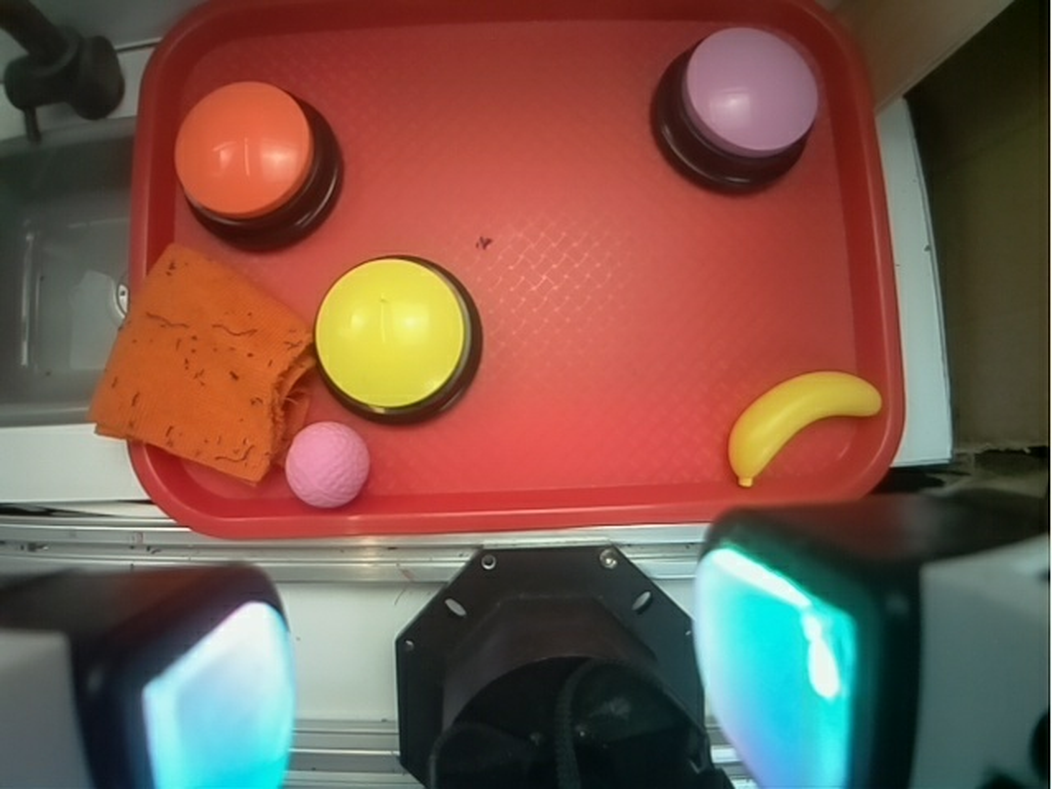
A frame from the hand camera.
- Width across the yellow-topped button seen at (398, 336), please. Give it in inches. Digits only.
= 3.1
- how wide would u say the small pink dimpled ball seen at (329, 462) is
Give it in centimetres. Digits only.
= 3.9
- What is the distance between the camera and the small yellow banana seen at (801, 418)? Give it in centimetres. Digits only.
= 26.4
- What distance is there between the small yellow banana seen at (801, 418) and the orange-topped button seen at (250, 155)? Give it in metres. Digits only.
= 0.299
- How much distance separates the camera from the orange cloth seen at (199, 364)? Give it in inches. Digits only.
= 9.9
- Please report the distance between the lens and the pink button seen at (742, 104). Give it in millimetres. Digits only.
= 258
